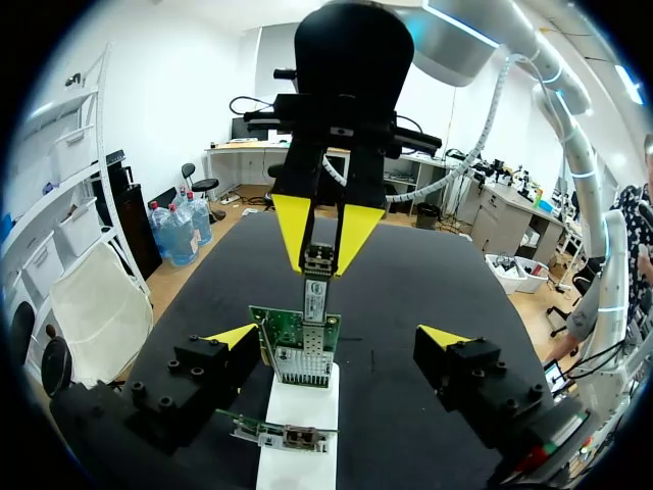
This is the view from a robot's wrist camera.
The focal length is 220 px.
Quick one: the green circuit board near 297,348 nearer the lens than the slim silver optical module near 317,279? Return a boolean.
False
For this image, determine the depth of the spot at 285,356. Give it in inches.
6.7 in.
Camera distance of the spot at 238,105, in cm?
241.6 cm.
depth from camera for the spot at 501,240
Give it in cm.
148.8 cm.
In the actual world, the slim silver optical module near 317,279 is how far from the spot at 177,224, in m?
1.694 m.
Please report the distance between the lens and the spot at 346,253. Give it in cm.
11.1 cm.
